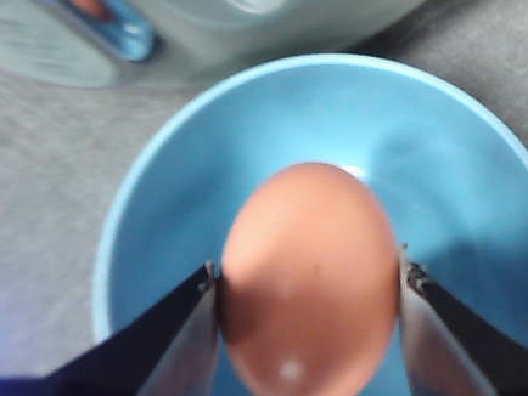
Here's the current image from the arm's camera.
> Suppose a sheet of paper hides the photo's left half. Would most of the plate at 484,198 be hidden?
No.
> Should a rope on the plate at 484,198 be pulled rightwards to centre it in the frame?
No.
